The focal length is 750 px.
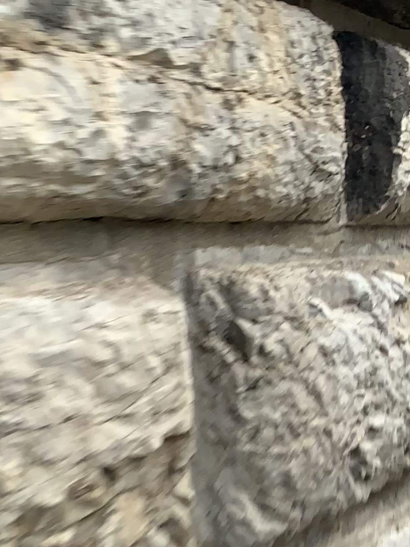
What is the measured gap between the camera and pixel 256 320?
39.1 inches

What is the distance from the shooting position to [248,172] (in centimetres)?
100

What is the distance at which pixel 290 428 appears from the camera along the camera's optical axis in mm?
1013

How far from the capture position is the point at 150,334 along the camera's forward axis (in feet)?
2.77

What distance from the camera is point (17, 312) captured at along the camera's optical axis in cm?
73

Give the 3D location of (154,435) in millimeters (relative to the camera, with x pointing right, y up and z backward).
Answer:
(-55, -176, -837)

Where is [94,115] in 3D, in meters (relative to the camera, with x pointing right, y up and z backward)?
(-0.12, 0.17, -0.80)

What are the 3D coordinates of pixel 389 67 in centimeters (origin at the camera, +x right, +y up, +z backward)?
(32, 36, -127)

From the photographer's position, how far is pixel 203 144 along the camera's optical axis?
92 cm

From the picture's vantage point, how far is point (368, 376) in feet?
3.77

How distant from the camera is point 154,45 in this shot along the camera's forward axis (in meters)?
0.87

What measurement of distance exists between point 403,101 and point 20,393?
2.92 ft

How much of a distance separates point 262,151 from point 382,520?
0.65 m

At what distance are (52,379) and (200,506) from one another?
0.32 meters

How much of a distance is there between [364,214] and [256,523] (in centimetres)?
57

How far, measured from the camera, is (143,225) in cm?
99

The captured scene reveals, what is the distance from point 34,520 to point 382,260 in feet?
2.61
